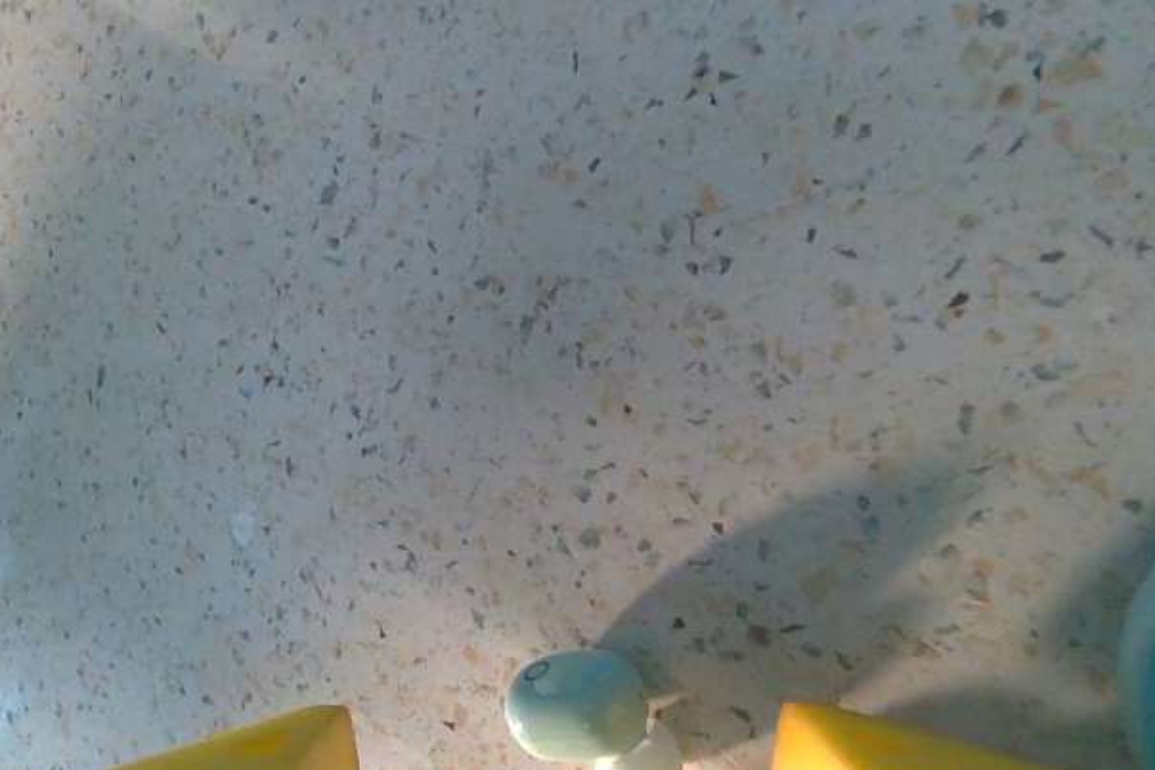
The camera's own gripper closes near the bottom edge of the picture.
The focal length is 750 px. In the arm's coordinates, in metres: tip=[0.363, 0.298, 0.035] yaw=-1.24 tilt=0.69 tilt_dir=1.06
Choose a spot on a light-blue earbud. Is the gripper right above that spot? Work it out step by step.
Light-blue earbud: pixel (580, 704)
Spot straight below the gripper: (603, 720)
Offset right in the image ~ -0.003 m
Offset up in the image ~ 0.002 m
Image right, in the arm's axes = (cos(yaw), sin(yaw)) = (cos(-1.24), sin(-1.24)) = (0.325, -0.946)
Image up, in the arm's axes = (-sin(yaw), cos(yaw)) = (0.946, 0.325)
Move = offset right * image right + offset up * image up = -0.003 * (0.325, -0.946) + 0.002 * (0.946, 0.325) = (0.001, 0.003) m
Target = tip + move = (0.363, 0.298) + (0.001, 0.003) = (0.364, 0.301) m
Distance to move = sqrt(0.001**2 + 0.003**2) = 0.003 m
Lined up (within 0.02 m)? 0.003 < 0.02, so yes
